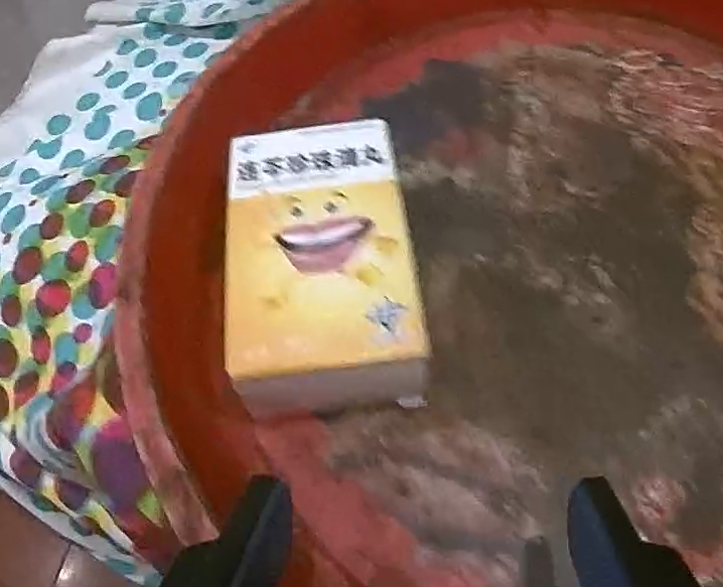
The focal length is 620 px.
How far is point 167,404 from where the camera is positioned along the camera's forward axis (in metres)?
0.14

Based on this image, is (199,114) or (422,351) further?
(199,114)

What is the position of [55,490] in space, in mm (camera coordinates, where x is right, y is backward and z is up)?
(-182, -318, -112)

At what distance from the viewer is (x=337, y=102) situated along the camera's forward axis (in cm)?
24.3

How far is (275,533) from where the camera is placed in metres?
0.10

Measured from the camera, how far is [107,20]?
0.56 metres

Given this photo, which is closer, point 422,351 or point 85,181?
point 422,351

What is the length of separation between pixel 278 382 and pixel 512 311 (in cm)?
7.7

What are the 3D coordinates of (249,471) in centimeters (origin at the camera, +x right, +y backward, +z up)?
(-3.1, -16.3, -4.8)

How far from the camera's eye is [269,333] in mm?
154

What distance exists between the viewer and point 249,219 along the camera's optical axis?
6.83 inches

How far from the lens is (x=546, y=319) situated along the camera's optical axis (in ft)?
0.60

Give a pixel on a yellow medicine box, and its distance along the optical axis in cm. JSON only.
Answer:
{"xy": [323, 260], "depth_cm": 16.5}

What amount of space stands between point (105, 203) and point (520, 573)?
316 mm

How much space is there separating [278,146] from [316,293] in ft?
0.18

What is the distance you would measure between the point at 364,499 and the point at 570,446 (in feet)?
0.19

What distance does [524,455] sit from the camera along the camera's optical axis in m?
0.16

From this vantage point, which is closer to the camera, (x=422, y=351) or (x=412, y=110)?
(x=422, y=351)
